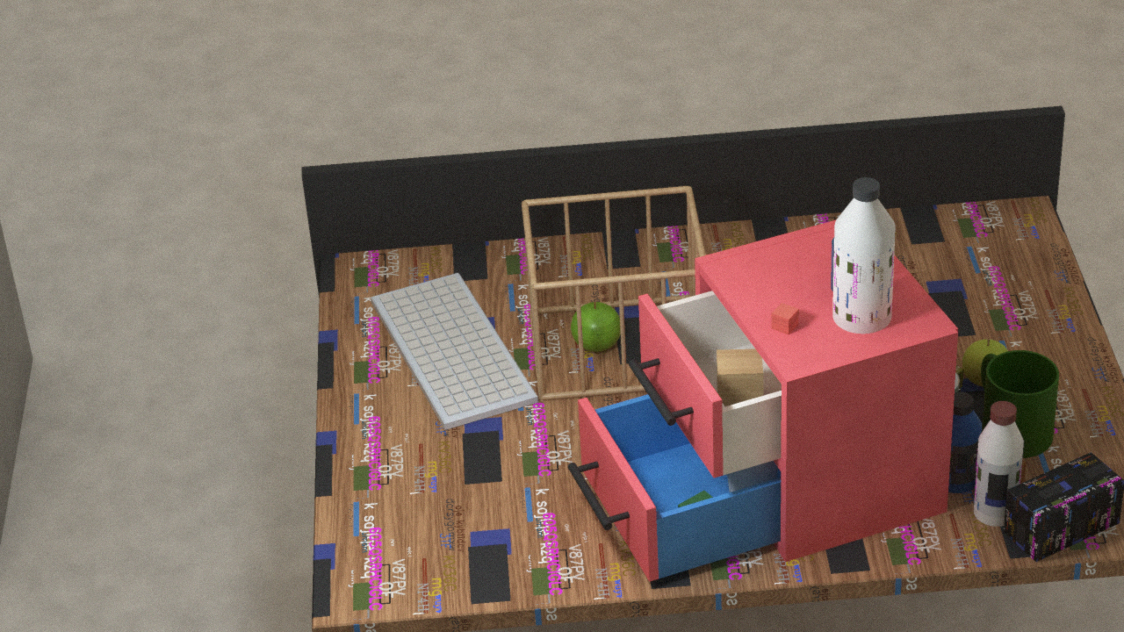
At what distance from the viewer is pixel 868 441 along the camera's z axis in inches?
110.80

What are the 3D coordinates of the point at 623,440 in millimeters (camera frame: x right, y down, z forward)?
(76, 155, 2991)

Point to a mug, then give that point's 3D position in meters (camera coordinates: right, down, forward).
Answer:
(1026,392), at (0.590, 0.098, 3.050)

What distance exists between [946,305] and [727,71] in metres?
1.740

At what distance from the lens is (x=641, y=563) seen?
2857mm

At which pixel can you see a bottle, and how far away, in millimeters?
(997,463), 2851 millimeters

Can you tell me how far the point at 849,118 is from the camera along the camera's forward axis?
476.0cm

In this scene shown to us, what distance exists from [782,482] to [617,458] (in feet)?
0.648

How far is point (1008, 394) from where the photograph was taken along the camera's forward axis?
9.685 ft

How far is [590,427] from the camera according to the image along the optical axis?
2915 millimetres

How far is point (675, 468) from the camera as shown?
9.845ft

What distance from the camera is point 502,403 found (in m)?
3.124

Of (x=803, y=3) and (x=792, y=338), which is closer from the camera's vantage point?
(x=792, y=338)

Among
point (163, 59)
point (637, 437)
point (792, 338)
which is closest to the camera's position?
point (792, 338)

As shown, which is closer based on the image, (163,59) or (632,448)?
(632,448)

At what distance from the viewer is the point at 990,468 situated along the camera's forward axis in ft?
9.383

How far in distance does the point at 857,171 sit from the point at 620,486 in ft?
2.522

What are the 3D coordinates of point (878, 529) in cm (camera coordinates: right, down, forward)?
(38.4, 25.9, 290.9)

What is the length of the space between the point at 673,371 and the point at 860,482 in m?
0.260
